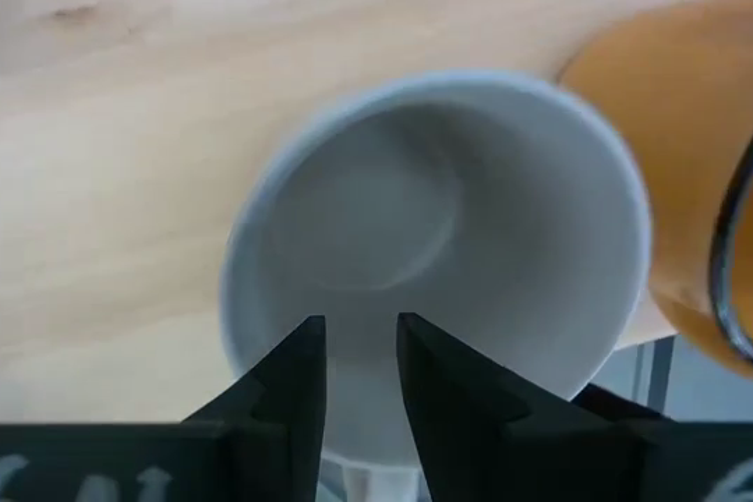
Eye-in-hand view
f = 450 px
Question: Vertical offset of the yellow mug w.r.t. gripper axis, gripper frame. (in inches)
Answer: up by 2.4in

Question: For this image, determine the depth of the yellow mug. (in inches)
Answer: 5.1in

Question: lateral offset of the yellow mug from the end effector's fingertips. (in inches)
Answer: right by 3.6in

